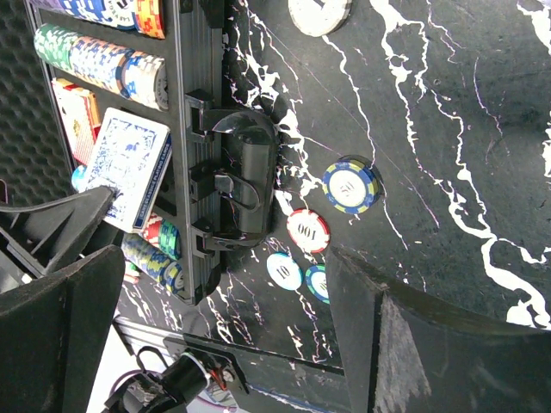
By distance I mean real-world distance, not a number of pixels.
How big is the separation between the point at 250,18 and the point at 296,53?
45mm

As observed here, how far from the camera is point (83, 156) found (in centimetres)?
39.2

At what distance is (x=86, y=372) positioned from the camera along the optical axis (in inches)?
4.27

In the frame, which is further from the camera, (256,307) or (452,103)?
(256,307)

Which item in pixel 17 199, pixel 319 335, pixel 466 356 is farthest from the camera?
pixel 17 199

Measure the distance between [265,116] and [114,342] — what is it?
723 mm

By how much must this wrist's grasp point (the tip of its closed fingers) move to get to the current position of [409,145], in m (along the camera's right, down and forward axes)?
(0.103, -0.056, 0.089)

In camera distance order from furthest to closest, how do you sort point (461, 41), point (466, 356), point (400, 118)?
point (400, 118), point (461, 41), point (466, 356)

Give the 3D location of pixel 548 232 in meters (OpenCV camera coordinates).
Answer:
(0.146, 0.014, 0.212)

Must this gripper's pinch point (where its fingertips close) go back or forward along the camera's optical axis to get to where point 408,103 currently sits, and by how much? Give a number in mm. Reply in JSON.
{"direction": "forward", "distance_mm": 78}

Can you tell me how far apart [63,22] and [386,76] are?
282 millimetres

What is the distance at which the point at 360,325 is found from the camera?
10.8cm

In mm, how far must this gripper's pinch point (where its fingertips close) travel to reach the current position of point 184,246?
216

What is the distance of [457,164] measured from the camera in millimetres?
225

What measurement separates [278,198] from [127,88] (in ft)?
0.49

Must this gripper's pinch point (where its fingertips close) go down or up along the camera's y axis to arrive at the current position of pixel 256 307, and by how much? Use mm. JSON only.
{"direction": "down", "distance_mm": 95}

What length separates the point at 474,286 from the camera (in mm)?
251

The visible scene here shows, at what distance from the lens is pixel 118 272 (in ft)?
0.46

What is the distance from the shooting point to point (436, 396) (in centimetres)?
6.9

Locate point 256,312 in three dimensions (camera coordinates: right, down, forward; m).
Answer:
(-0.023, 0.122, 0.426)

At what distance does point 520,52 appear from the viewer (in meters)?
0.19

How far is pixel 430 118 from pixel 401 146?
2.5 centimetres

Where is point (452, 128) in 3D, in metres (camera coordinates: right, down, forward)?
(0.098, -0.044, 0.218)

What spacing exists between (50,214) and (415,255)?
0.29 m

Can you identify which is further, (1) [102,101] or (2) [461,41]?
(1) [102,101]

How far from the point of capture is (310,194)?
0.987 feet

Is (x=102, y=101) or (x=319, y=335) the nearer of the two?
(x=102, y=101)
